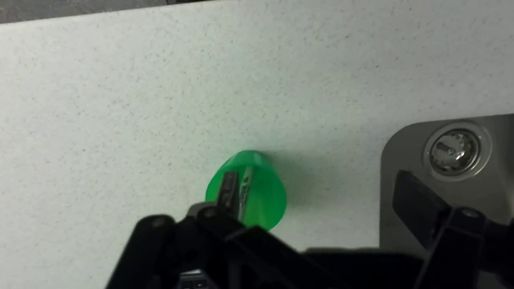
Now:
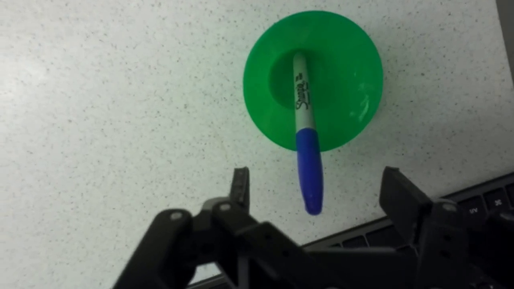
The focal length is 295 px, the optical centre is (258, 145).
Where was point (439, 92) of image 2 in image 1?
[334, 202]
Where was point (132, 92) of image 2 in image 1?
[134, 145]
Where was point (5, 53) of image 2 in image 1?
[51, 94]
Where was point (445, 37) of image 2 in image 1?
[346, 172]
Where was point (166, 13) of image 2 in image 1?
[173, 104]
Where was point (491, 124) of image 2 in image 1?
[361, 230]
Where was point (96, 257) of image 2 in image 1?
[73, 243]
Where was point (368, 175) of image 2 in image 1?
hidden
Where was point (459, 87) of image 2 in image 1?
[348, 203]
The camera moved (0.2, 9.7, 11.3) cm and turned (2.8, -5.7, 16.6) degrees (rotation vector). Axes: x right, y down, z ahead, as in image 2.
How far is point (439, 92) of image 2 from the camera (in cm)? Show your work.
In image 1: (334, 202)
Lens distortion: small
With the camera's turn undone = (334, 202) rotated by (-2.8, 5.7, -16.6) degrees = (383, 190)
Shift in y = 190 - 92 = 98 px
Pixels from centre = 190 - 145 = 45 px
Depth = (focal length * move down - pixels from centre * move ahead) / shift = (295 * 9.7 - 45 * 11.3) / 98 = (2861.5 - 508.5) / 98 = 2353 / 98 = 24.0 cm
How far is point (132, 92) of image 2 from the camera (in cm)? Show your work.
In image 1: (134, 145)
Lens distortion: small
With the camera's turn undone = (134, 145) rotated by (-2.8, 5.7, -16.6) degrees = (173, 189)
Shift in y = 189 - 92 = 97 px
Pixels from centre = 189 - 145 = 44 px
Depth = (focal length * move down - pixels from centre * move ahead) / shift = (295 * 9.7 - 44 * 11.3) / 97 = (2861.5 - 497.2) / 97 = 2364.3 / 97 = 24.4 cm
